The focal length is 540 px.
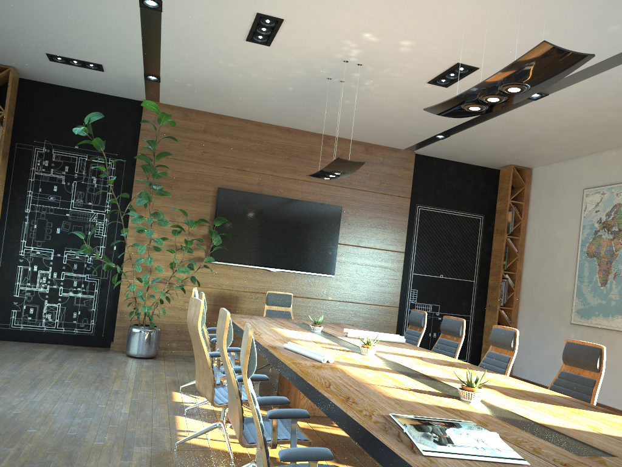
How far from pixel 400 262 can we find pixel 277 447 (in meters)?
5.37

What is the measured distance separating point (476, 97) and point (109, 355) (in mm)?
6083

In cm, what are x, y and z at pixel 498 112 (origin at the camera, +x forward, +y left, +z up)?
(682, -238, 184)

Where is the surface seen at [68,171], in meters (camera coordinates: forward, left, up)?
(7.80, 3.51, 1.26)

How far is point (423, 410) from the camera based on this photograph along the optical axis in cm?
261

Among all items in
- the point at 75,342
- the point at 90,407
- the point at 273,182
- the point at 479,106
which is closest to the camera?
the point at 479,106

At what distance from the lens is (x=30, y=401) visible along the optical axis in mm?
4771

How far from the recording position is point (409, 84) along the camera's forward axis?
6.22 metres

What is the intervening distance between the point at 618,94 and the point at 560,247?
3.24 m

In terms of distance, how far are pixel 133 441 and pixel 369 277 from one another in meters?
5.54

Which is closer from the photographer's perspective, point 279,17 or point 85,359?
point 279,17

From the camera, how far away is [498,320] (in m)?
9.53

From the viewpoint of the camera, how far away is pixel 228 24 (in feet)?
17.1

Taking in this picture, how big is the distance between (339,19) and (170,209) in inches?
168

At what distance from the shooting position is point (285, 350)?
4124 millimetres

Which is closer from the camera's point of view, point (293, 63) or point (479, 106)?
point (479, 106)

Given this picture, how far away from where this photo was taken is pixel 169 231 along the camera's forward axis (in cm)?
809

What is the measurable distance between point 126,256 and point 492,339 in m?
5.30

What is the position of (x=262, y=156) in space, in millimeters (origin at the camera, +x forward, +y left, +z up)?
(8480, 771, 1603)

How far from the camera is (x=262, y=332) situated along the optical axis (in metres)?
5.18

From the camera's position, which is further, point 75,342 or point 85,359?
point 75,342

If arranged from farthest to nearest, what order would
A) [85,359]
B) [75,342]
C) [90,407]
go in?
[75,342] > [85,359] > [90,407]

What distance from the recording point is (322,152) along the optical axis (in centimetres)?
876
